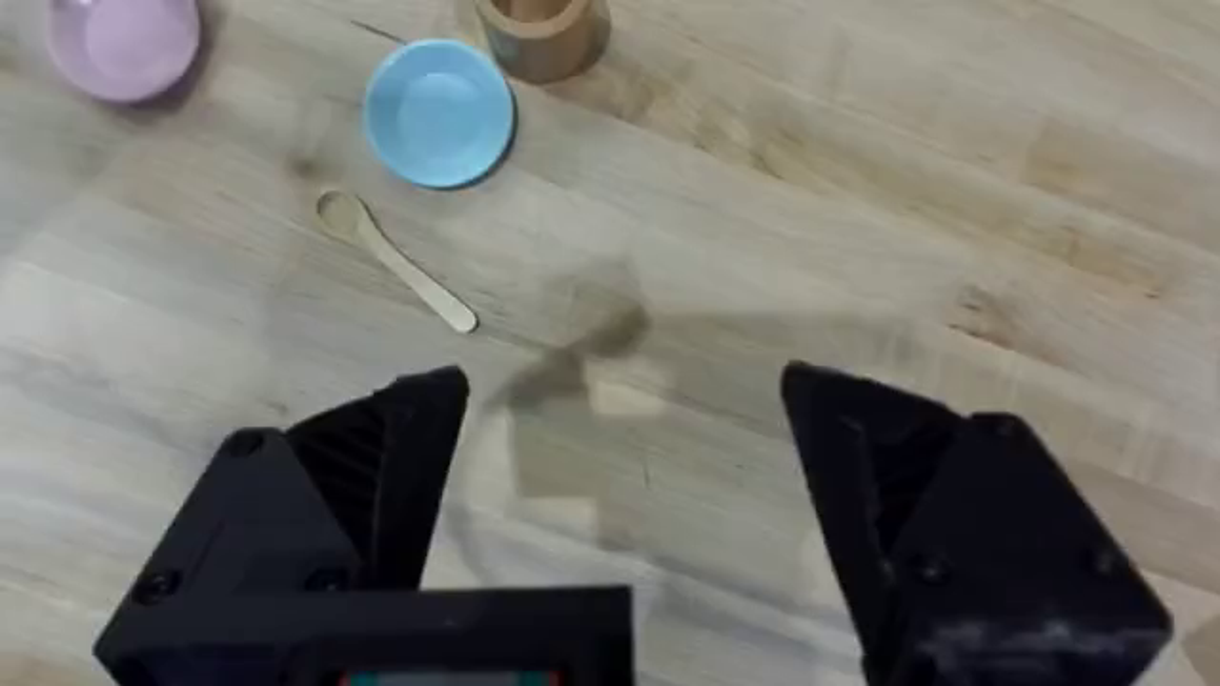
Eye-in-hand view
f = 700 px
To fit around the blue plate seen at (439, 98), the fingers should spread 0.08 m.
